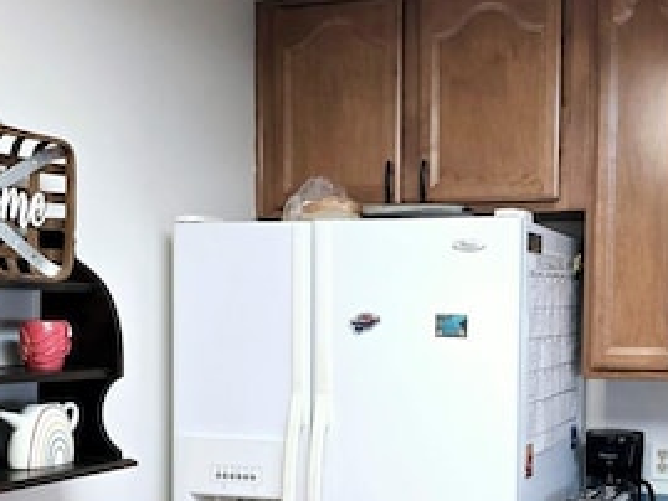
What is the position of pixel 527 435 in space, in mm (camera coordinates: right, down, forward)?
(453, 431, 2426)

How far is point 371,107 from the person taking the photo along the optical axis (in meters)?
3.02

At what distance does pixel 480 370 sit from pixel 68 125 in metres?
1.05

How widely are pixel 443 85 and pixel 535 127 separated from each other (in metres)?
0.29

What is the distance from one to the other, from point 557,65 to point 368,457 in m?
1.14

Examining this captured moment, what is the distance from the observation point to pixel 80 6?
251 centimetres

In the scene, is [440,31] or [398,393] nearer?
[398,393]

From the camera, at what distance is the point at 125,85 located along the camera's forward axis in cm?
263

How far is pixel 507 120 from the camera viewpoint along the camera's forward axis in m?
2.86

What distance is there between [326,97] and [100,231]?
0.85 meters

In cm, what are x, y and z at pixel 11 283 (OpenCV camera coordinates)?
(-59, 7, 204)

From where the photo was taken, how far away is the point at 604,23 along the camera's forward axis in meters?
2.77

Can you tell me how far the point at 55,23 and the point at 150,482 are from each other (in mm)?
1094

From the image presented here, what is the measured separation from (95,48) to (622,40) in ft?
4.23

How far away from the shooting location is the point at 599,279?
8.88 feet

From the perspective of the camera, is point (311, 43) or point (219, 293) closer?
point (219, 293)

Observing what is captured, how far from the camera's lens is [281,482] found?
254cm

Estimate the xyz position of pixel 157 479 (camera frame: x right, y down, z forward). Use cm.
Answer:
(-44, 58, 270)

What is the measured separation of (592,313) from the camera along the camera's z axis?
2710mm

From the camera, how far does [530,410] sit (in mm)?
2452
